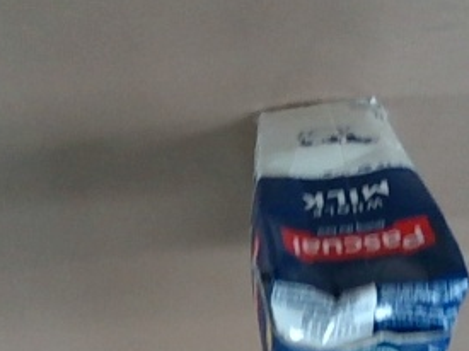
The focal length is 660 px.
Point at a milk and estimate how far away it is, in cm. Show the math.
Location: (352, 288)
Edges: (254, 275), (460, 252)
Apparent span = √((460 − 254)² + (275 − 252)²) = 207 px
Physical span ≈ 7.3 cm
Depth = focal length × physical span ÷ apparent span = 660 × 7.3 ÷ 207 = 23.3 cm
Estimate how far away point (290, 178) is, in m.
0.301
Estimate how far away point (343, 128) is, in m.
0.338
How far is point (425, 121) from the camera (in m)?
0.395
